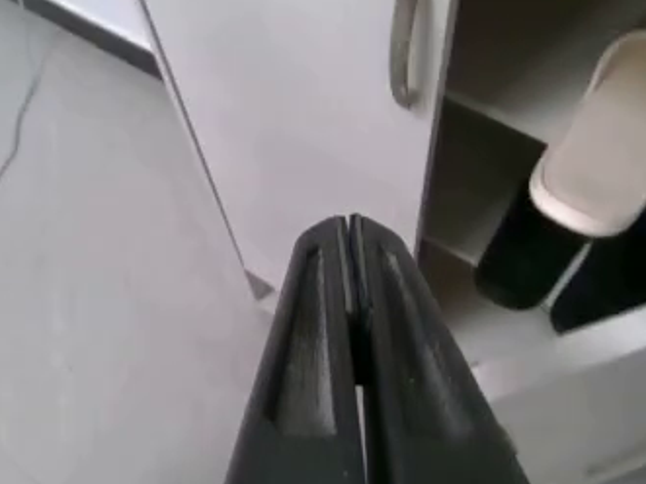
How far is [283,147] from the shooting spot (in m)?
0.55

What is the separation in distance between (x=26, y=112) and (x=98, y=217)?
36.3 cm

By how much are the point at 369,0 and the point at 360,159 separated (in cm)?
14.5

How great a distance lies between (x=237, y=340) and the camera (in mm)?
1194

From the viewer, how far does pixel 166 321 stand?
1.23 metres

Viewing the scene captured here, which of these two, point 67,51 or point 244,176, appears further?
point 67,51

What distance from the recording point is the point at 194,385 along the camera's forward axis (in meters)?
1.16

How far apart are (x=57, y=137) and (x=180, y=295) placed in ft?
1.70

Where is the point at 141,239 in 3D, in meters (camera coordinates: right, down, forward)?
(-0.383, -0.006, 1.326)

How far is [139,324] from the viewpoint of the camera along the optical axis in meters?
1.23

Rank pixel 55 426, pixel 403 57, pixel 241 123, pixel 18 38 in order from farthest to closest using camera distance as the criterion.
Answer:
pixel 18 38 > pixel 55 426 > pixel 241 123 > pixel 403 57

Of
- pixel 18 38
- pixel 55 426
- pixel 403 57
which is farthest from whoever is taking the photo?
pixel 18 38

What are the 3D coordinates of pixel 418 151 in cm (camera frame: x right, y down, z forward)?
(6.5, -6.3, 44.8)

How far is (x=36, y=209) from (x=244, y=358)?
1.966ft

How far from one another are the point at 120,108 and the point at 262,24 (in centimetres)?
111.8

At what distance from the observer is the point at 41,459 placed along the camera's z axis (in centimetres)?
111.7

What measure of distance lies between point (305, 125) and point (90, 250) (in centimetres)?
95.4

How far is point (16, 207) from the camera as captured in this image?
1.38m

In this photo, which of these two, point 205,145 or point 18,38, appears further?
point 18,38

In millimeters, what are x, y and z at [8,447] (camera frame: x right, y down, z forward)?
(-580, 379, 1131)

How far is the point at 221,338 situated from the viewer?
1.20 meters

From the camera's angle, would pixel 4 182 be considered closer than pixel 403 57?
No

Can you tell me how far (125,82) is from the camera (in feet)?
4.89
